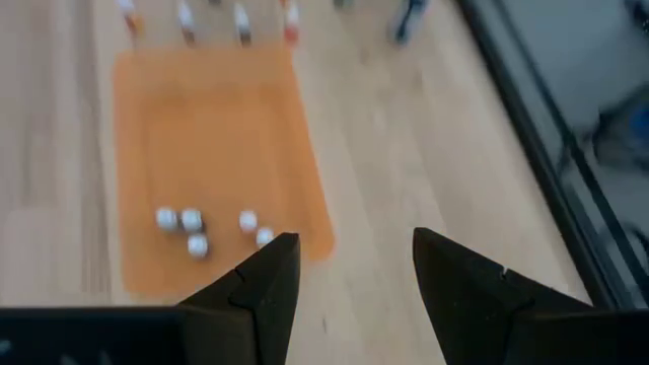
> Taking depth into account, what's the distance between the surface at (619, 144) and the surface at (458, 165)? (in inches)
around 53.2 inches
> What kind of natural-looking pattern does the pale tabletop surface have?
Woodgrain
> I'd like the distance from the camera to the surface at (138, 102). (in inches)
around 16.0 inches
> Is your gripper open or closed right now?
Your gripper is open, with a wide gap between its fingers.
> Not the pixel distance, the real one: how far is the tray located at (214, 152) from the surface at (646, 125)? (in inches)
around 66.3 inches
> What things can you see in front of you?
Orange tray, small whitish round objects, small items along the far edge, pale table, black gripper fingers
